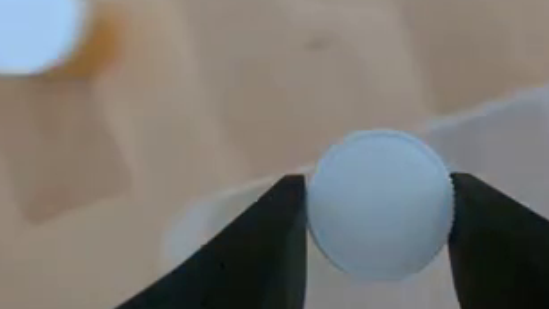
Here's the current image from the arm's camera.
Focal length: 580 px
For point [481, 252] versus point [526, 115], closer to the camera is point [481, 252].
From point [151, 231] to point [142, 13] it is 97 millimetres.
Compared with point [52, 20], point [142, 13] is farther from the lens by 65 millimetres.
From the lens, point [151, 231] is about 264 millimetres away.
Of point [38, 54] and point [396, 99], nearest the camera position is point [38, 54].
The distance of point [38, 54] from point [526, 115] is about 212 millimetres.
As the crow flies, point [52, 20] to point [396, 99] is 149 millimetres.
